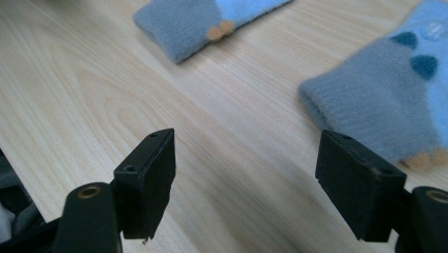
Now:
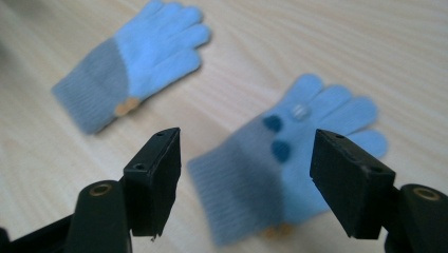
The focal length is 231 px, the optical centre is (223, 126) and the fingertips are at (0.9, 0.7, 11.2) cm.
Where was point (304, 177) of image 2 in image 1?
out of view
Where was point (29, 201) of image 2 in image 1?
[106, 130]
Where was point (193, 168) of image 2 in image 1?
[313, 85]
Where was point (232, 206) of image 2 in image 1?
[372, 124]
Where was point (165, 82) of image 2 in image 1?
[260, 10]
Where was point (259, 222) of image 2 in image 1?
[408, 146]
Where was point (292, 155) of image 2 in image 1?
[436, 73]
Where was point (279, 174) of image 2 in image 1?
[424, 93]
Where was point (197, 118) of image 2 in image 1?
[298, 47]
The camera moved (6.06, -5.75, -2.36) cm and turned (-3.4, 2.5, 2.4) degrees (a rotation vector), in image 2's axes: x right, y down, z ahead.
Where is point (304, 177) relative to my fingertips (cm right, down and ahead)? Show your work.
In image 1: out of view, so can't triangulate
Estimated depth ≈ 13.9 cm
Right of the camera = (x − centre x) × depth / focal length = (304 − 223) × 13.9 / 231 = 4.9 cm
Down from the camera = (y − centre y) × depth / focal length = (177 − 126) × 13.9 / 231 = 3.1 cm
Offset = (right, down, depth) − fingertips = (4.9, 3.1, 13.9) − (0.9, 0.7, 11.2) = (4.0, 2.4, 2.7) cm
If I closed now, would that point be between the fingertips? no
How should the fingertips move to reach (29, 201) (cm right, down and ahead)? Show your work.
In image 1: (106, 130)
Lens distortion: small
With the camera's turn undone = (106, 130) rotated by (3.4, -2.5, -2.4) degrees = (93, 121)
Parallax in y = 121 − 201 = -80 px
Pixels from centre = 121 − 126 = -5 px
Depth = (focal length × move down − pixels from centre × move ahead) / parallax = (231 × (-5.75) − (-5) × (-2.36)) / (-80) = (-1328.25 − 11.8) / (-80) = -1340.05 / (-80) = 16.8 cm
Right of the camera ≈ -14.3 cm
Down from the camera ≈ 5.6 cm
Offset = (right, down, depth) − fingertips = (-14.3, 5.6, 16.8) − (0.9, 0.7, 11.2) = (-15.2, 4.9, 5.6) cm
If I closed now, would that point be between the fingertips? no
